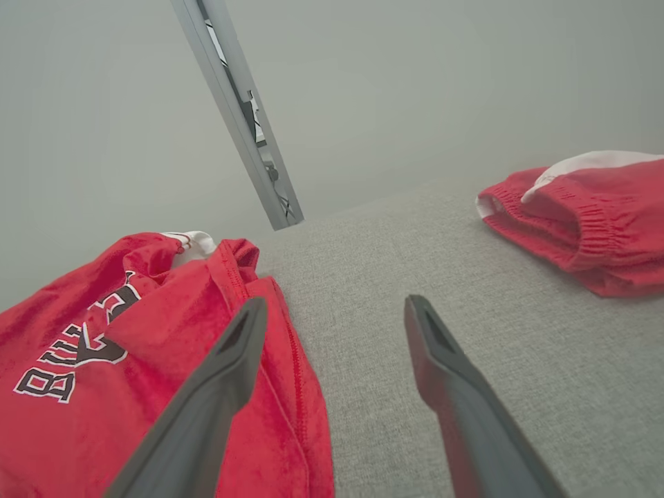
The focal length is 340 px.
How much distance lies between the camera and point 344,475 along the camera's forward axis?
14.7 cm

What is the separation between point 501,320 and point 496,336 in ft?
0.043

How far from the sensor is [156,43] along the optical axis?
1.847 feet

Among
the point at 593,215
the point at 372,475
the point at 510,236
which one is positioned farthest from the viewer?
the point at 510,236

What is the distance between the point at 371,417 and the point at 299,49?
2.008 feet

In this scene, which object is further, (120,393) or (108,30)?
(108,30)

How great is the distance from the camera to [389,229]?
13.18 inches

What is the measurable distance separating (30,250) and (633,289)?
0.923 m

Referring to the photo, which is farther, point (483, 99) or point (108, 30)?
point (483, 99)

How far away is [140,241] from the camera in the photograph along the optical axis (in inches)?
14.57

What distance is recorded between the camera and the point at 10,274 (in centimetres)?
69.2

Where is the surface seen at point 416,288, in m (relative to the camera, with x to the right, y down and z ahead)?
(0.060, 0.028, 0.241)

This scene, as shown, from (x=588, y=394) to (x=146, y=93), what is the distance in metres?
0.700

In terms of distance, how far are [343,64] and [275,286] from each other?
0.513 metres

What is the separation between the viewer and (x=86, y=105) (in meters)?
0.583

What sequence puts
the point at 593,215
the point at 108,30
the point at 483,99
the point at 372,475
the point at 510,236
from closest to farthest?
1. the point at 372,475
2. the point at 593,215
3. the point at 510,236
4. the point at 108,30
5. the point at 483,99

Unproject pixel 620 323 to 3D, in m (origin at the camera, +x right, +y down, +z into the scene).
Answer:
(0.153, 0.039, 0.175)

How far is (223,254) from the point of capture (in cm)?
25.9

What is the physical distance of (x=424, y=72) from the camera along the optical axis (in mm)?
642

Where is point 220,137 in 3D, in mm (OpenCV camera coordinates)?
(-206, -203, 642)

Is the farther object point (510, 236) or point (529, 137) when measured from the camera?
point (529, 137)

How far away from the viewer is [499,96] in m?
0.676

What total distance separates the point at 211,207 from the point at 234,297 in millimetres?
517
